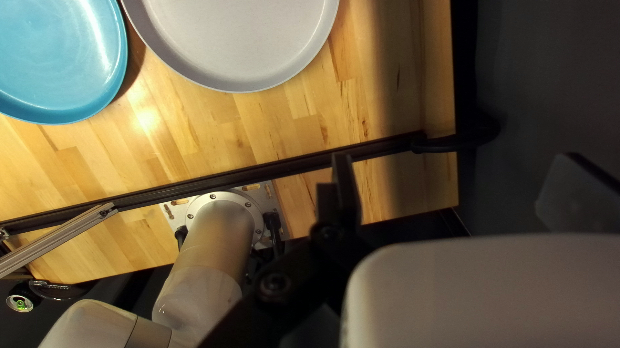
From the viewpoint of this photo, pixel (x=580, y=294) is 0.065 meters away.
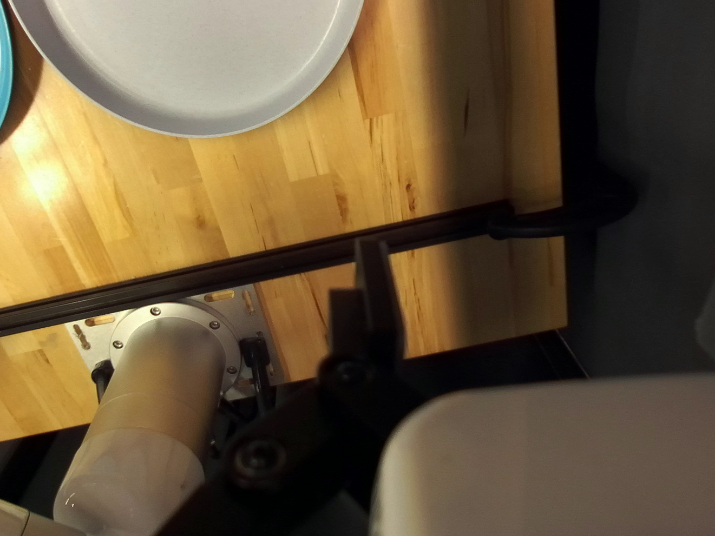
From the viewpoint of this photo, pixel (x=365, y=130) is 0.469 meters away.
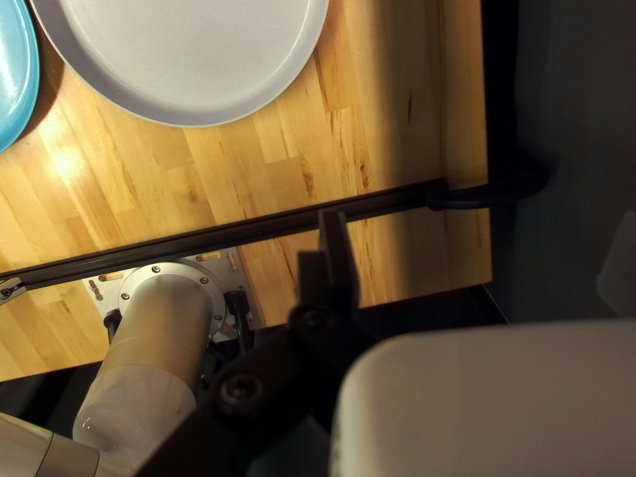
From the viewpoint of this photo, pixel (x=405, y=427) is 0.066 meters away.
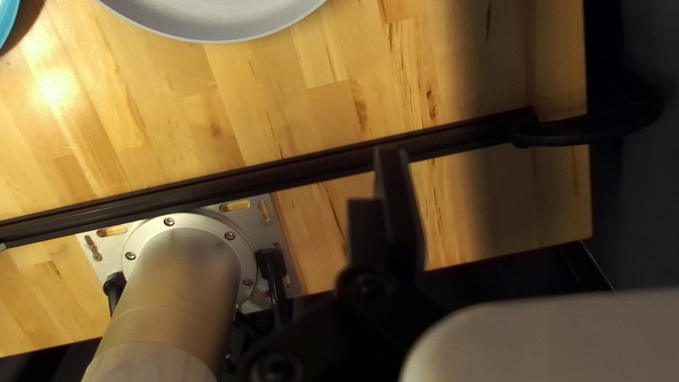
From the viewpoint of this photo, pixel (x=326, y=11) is 0.454 meters away.
